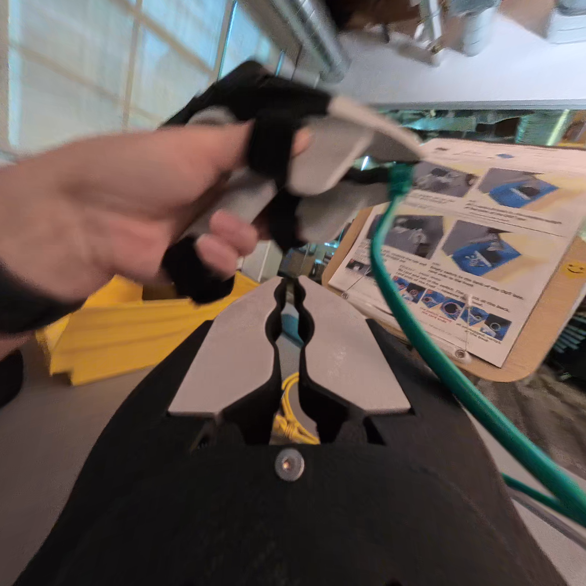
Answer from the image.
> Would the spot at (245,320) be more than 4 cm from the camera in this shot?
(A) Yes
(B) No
A
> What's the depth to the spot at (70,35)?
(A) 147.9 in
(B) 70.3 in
B
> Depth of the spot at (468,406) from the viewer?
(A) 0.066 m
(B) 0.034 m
A
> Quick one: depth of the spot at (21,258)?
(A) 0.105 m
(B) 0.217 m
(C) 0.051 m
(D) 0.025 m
A
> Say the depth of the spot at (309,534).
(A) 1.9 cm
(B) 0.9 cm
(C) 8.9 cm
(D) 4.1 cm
D
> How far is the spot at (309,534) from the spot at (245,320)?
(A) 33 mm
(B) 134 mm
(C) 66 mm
C
